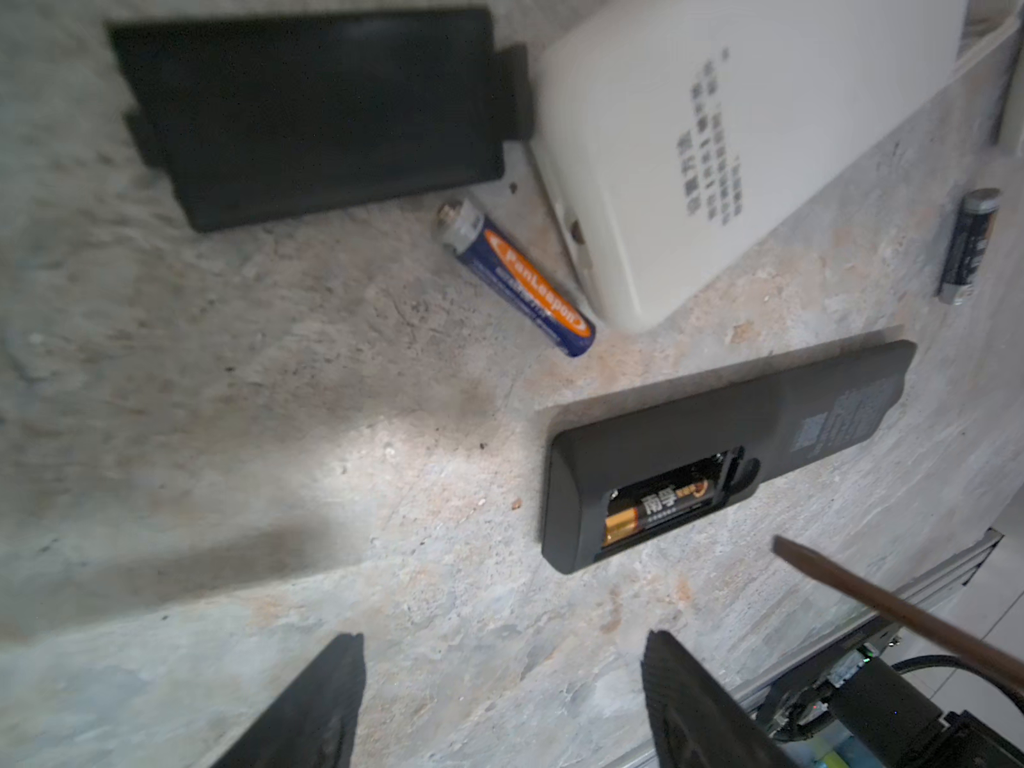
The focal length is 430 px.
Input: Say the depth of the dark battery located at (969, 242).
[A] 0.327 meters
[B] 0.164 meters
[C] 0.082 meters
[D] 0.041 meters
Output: [B]
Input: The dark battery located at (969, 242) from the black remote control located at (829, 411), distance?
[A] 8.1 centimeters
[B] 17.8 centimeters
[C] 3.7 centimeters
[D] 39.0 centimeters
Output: [A]
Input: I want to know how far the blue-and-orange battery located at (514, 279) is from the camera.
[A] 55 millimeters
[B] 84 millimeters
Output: [B]
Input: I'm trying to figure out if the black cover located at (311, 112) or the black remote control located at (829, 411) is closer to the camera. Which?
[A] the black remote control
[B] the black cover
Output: [B]
